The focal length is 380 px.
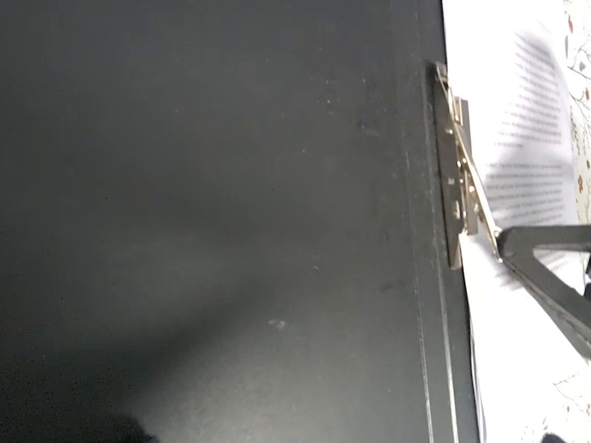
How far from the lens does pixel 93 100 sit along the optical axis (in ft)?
0.31

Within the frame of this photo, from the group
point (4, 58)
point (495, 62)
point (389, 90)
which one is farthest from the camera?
point (495, 62)

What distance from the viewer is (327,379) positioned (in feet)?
0.44

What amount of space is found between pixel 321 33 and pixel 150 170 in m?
0.08

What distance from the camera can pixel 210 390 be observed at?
0.11 metres

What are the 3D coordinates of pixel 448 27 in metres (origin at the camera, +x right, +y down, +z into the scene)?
(0.084, -0.098, 0.200)

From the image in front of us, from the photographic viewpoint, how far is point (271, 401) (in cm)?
12.0

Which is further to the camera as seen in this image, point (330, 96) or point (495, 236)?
point (495, 236)

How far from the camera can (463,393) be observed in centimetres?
19.4

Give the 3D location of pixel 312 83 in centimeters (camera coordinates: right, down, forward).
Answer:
(0.7, -4.5, 13.7)

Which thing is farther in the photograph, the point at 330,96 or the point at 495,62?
the point at 495,62

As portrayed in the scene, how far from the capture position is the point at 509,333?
232 millimetres

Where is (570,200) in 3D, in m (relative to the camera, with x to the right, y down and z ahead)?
(0.260, -0.019, 0.327)

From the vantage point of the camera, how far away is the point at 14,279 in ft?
0.28

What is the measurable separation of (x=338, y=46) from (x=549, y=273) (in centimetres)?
13.9

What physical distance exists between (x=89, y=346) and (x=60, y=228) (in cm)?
2.6

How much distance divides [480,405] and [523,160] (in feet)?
0.54

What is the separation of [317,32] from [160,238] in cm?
8.8

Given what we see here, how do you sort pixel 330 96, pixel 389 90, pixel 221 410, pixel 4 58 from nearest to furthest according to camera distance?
1. pixel 4 58
2. pixel 221 410
3. pixel 330 96
4. pixel 389 90

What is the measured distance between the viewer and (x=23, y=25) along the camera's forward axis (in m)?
0.09

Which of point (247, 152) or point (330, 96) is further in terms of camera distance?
point (330, 96)

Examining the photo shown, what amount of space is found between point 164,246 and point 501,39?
255 mm

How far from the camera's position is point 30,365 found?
0.09 meters
